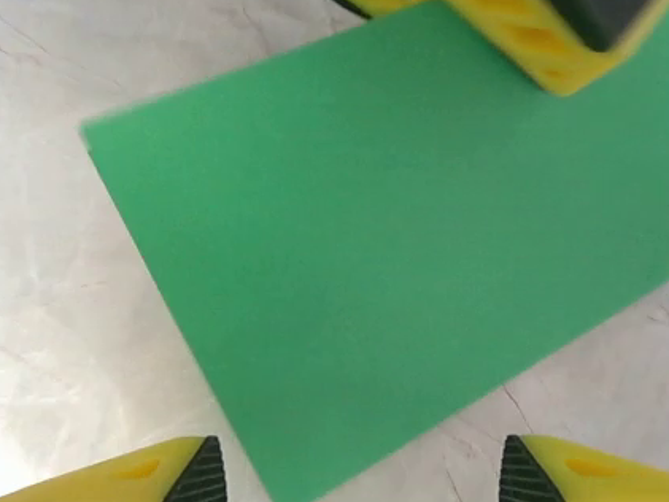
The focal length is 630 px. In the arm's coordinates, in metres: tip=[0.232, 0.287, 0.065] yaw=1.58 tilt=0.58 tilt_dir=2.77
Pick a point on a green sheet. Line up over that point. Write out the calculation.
Green sheet: at (372, 223)
Going straight down, the gripper lands at: (306, 399)
Error right in the picture ≈ 0.006 m
Error up in the picture ≈ 0.038 m
Picture right, in the arm's axes = (cos(yaw), sin(yaw)) = (cos(1.58), sin(1.58)) = (-0.009, 1.000)
Picture up, in the arm's axes = (-sin(yaw), cos(yaw)) = (-1.000, -0.009)
Move = error right × picture right + error up × picture up = 0.006 × (-0.009, 1.000) + 0.038 × (-1.000, -0.009) = (-0.038, 0.006) m
Target = tip + move = (0.232, 0.287) + (-0.038, 0.006) = (0.194, 0.293) m
Length of the move = √((-0.038)² + 0.006²) = 0.038 m
Lined up before the move (within 0.02 m)? 0.038 ≥ 0.02, so no
